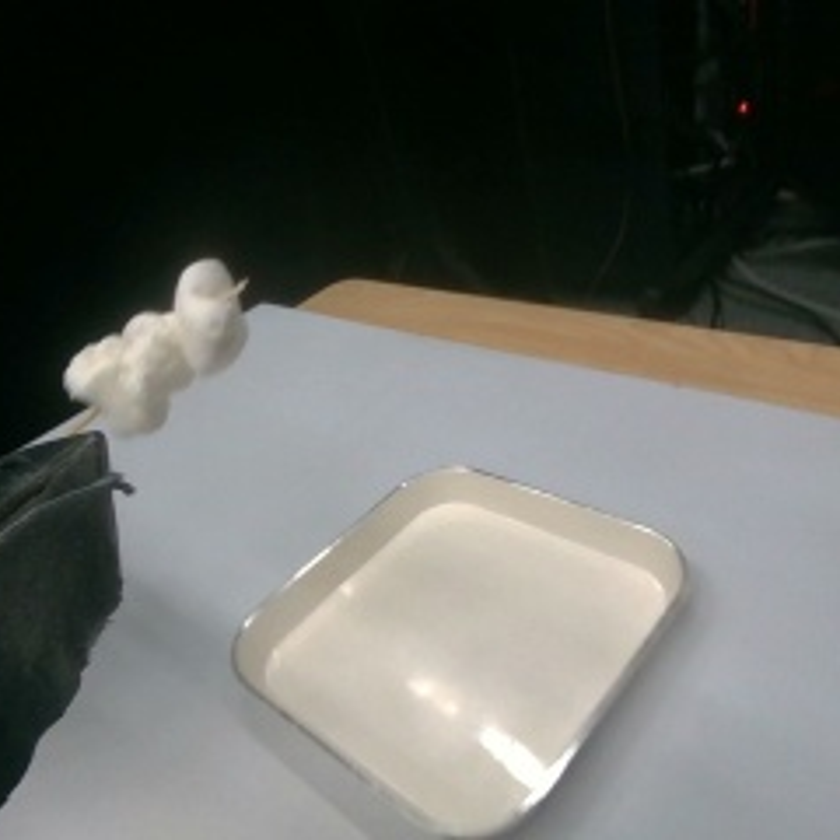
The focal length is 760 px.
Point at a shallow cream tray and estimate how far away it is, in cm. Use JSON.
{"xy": [442, 649], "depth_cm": 31.2}
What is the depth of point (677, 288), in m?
1.684
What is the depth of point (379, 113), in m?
1.551
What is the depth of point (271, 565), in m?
0.388
